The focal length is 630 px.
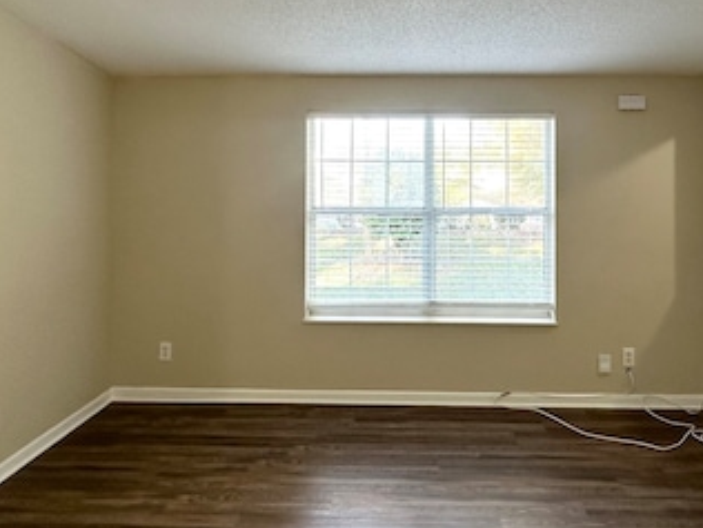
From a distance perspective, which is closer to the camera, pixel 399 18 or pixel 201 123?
pixel 399 18

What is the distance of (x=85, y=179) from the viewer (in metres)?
4.02

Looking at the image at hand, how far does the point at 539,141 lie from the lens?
4.19m

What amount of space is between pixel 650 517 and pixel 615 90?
2.58 metres

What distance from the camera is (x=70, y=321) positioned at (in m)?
3.95

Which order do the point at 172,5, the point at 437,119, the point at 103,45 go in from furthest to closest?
the point at 437,119, the point at 103,45, the point at 172,5

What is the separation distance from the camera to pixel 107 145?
14.2 ft

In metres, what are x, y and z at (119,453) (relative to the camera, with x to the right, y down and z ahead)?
(-1.22, 0.97, 3.70)

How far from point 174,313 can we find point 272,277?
0.70 metres

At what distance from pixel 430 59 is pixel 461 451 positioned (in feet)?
7.37

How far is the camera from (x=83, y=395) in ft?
13.8

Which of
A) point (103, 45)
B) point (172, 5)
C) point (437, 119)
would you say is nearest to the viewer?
point (172, 5)

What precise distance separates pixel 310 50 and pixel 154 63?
1.09 metres

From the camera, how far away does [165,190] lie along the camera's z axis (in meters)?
4.39

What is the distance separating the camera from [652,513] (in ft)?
9.38

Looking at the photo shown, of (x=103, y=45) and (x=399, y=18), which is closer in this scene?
(x=399, y=18)

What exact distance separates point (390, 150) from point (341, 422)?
5.85 ft

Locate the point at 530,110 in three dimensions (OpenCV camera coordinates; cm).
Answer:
(122, -105, 408)

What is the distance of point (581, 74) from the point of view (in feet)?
13.0

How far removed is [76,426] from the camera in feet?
13.5

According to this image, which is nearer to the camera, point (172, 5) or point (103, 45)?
point (172, 5)

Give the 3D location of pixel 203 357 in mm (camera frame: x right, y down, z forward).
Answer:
(-971, 582, 4494)

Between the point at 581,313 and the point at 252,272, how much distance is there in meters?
2.23
